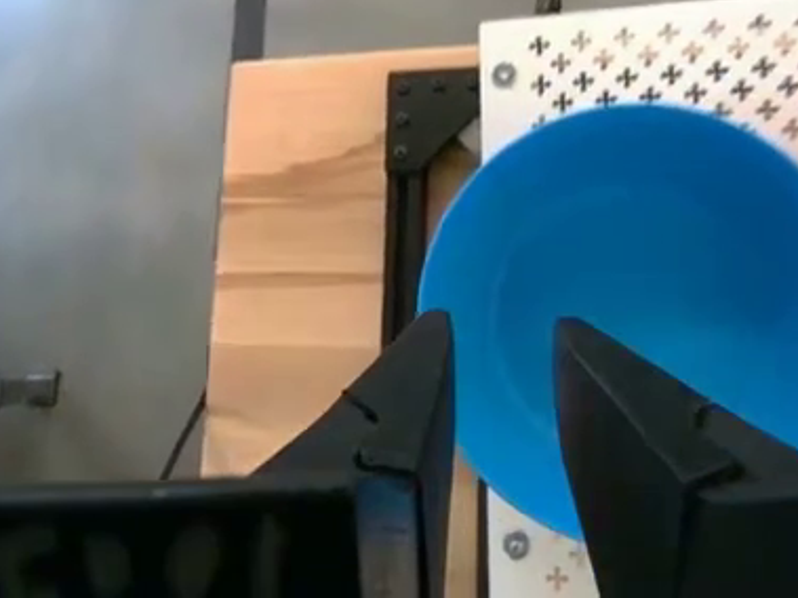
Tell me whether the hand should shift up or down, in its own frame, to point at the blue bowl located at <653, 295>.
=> Down.
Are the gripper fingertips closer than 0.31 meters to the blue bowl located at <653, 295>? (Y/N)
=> Y.
